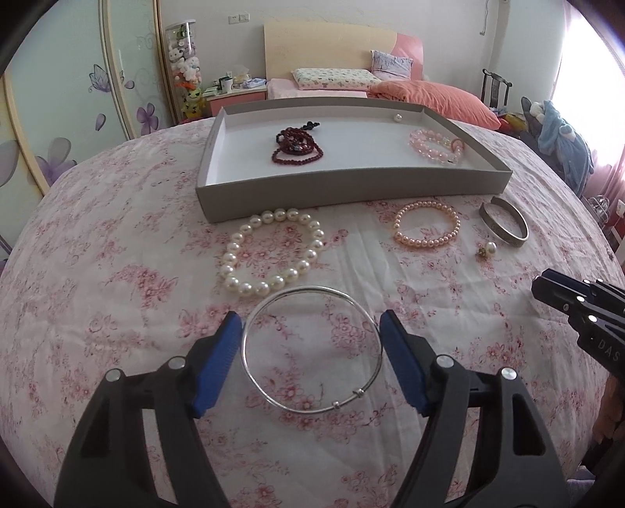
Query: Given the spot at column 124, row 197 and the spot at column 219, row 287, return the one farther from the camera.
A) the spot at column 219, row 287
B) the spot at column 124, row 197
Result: B) the spot at column 124, row 197
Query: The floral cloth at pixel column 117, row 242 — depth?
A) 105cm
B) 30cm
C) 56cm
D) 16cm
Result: D) 16cm
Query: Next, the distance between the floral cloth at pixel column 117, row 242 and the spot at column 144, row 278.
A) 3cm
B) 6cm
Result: B) 6cm
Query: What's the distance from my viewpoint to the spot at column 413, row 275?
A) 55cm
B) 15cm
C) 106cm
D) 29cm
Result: B) 15cm
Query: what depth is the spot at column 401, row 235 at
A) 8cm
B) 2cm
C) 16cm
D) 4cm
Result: C) 16cm
